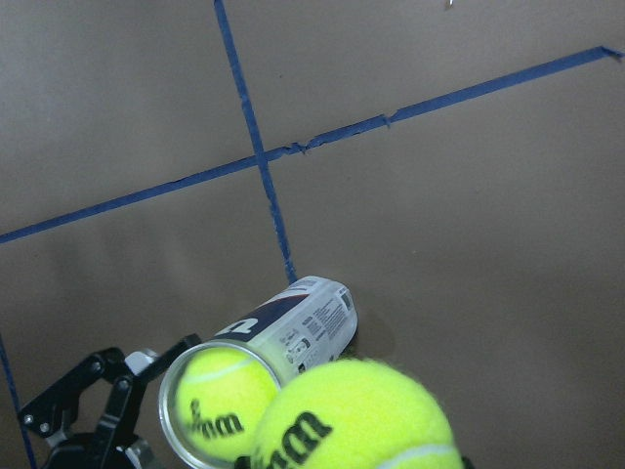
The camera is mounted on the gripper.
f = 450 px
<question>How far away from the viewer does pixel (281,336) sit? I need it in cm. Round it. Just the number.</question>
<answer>29</answer>
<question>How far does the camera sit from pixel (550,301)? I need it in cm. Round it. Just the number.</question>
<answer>39</answer>
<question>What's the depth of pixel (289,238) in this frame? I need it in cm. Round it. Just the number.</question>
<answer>45</answer>
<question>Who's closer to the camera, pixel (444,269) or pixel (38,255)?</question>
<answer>pixel (444,269)</answer>
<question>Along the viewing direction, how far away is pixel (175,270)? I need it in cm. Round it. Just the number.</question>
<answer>48</answer>
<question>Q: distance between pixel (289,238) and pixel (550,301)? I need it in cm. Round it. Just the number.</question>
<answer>24</answer>
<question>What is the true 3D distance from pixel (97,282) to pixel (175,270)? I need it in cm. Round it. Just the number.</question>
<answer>10</answer>
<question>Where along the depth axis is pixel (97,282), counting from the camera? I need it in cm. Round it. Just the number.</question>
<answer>51</answer>
